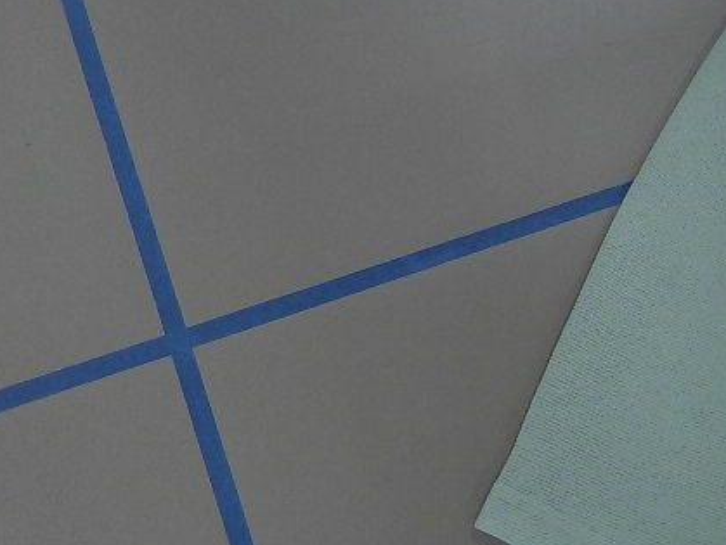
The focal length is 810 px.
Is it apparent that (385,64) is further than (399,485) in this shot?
Yes

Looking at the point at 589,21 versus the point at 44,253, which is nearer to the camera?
the point at 44,253

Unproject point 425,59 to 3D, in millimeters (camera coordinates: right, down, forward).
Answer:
(32, -111, 414)

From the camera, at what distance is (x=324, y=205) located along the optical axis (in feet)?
1.320

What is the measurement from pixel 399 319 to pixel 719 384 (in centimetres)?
16.6

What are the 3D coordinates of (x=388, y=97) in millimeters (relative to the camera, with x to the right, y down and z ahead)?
(13, -90, 411)

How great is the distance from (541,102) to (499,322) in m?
0.118

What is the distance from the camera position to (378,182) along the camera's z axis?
0.405 metres

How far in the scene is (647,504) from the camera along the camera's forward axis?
38.7 cm

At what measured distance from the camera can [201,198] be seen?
1.313 feet

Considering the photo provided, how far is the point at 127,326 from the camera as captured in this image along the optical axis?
0.391 metres

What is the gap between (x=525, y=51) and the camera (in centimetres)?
41.7

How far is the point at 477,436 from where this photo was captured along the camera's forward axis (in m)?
0.390

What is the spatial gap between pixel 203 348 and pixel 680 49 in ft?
0.964

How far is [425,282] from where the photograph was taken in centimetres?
39.9

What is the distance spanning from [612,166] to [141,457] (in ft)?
0.891

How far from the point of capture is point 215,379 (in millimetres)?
390

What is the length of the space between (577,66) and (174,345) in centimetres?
25.0

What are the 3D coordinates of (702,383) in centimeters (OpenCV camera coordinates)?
(17.1, 5.6, 39.6)

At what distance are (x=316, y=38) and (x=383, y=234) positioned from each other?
0.352 feet

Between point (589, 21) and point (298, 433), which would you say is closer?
point (298, 433)
